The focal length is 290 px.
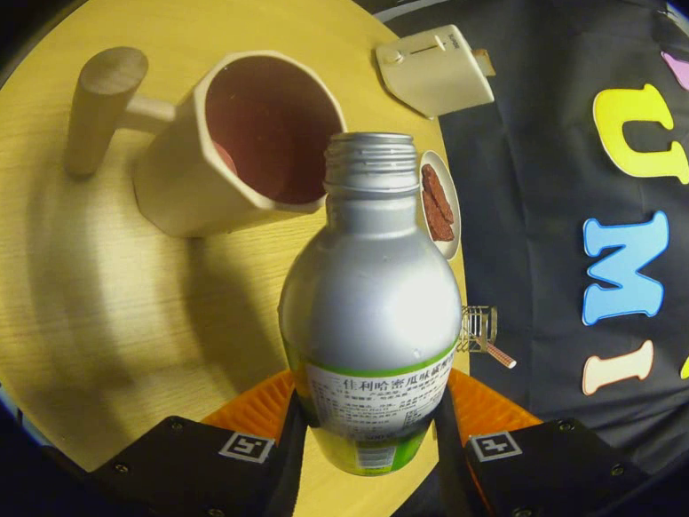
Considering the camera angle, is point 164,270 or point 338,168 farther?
point 164,270

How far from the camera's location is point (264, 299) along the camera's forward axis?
21.6cm

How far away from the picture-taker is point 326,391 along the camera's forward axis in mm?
86

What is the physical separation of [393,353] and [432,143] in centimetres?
55.2

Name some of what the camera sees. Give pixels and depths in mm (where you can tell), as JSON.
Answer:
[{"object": "cream cup", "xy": [235, 148], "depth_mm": 173}, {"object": "small white dish", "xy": [441, 202], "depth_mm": 470}, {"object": "wooden table", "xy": [93, 295]}, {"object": "silver bottle", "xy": [368, 295], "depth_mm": 75}, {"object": "tiny wire basket", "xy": [479, 329]}]

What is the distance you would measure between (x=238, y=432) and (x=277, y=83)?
0.580ft

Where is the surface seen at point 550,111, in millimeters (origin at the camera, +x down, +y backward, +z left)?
(-423, -494, -501)

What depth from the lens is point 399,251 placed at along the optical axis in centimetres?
8.0

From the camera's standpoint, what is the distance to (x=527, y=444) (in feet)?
0.185

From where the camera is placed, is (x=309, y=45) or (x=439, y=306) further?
(x=309, y=45)

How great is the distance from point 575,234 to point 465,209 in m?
0.297

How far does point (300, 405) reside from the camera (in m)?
0.111

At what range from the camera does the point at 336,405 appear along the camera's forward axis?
8.8cm

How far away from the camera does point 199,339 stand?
0.171m

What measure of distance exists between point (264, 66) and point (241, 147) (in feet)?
0.246

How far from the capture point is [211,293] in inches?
7.25

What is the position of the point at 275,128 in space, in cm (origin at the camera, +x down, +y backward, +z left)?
(-8.8, -15.4, 4.3)

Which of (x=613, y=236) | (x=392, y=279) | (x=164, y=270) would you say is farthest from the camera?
(x=613, y=236)
